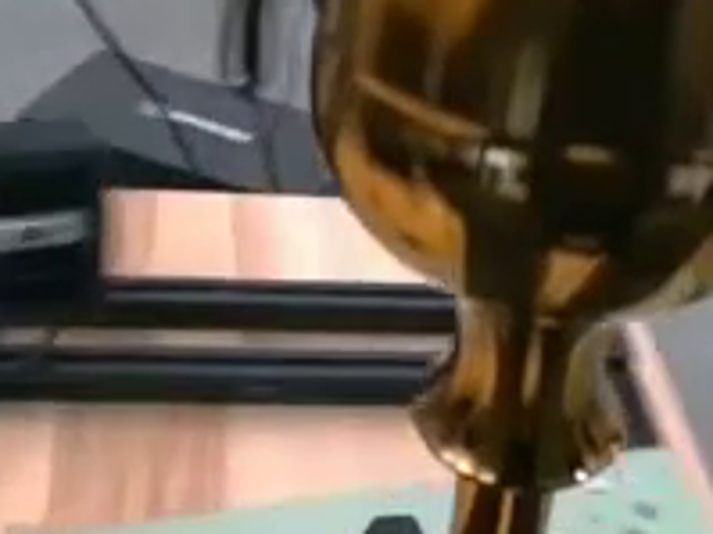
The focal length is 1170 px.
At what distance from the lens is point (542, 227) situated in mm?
74

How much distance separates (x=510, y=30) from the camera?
70 millimetres

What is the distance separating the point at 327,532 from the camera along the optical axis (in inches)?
12.56

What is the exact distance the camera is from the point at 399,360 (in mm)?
588

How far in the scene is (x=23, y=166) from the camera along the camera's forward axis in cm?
33.4

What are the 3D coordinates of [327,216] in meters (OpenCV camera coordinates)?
(-0.017, -0.028, 0.686)

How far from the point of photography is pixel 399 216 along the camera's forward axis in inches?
3.07

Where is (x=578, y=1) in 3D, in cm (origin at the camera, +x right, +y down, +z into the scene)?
(1.3, -1.5, 6.8)

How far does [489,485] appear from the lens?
0.083m

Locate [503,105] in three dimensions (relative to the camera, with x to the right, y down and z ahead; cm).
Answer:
(0.9, -0.9, 7.1)

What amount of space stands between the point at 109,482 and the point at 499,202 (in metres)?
0.471

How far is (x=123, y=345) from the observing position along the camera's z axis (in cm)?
57.4

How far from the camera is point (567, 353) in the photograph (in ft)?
0.260
